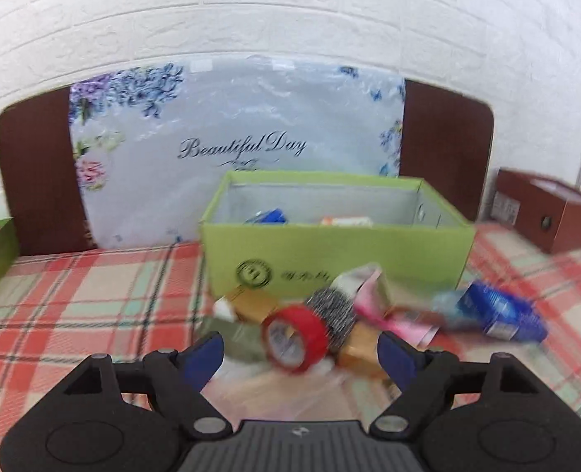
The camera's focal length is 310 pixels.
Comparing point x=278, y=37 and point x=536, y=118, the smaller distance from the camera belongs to point x=278, y=37.
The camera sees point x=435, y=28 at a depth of 15 inches.
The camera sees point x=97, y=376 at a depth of 3 inches.
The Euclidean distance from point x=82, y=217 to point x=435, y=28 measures 25 inches.
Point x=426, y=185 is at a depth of 16 inches.
